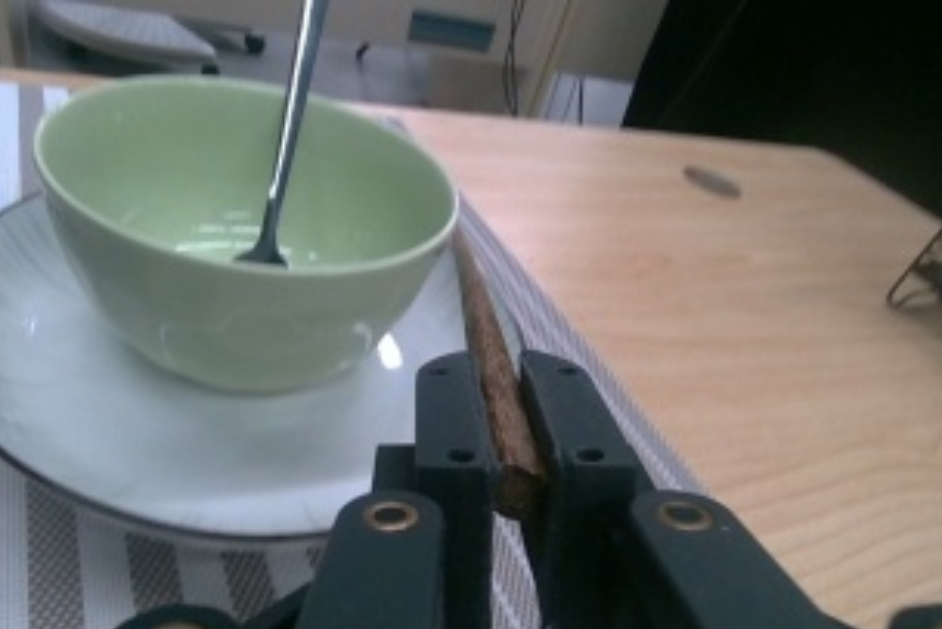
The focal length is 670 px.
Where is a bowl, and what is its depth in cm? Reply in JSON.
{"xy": [156, 147], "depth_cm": 22.4}
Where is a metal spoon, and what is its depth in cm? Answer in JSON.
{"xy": [305, 41], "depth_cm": 24.0}
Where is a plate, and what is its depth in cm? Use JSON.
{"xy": [196, 463], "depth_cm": 19.3}
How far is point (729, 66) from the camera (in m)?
1.410
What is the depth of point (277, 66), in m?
2.029
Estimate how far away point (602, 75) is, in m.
1.728
